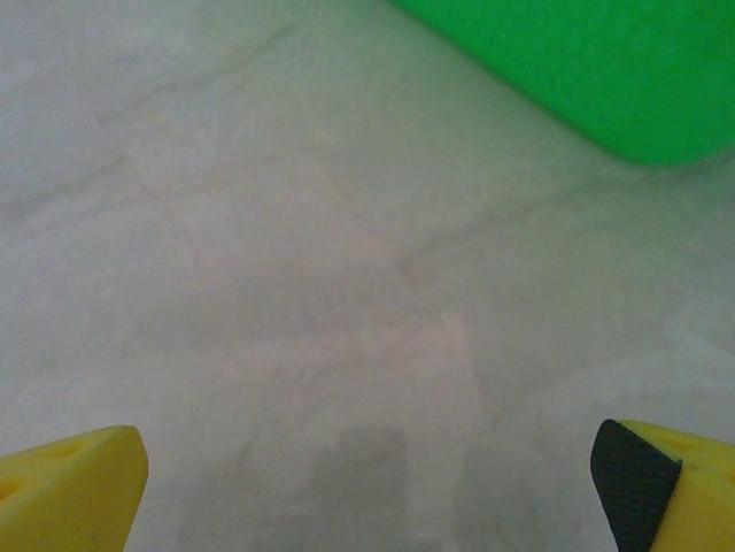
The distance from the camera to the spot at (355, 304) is 16cm.
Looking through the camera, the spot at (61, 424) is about 14cm away.
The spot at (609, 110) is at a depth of 16cm.
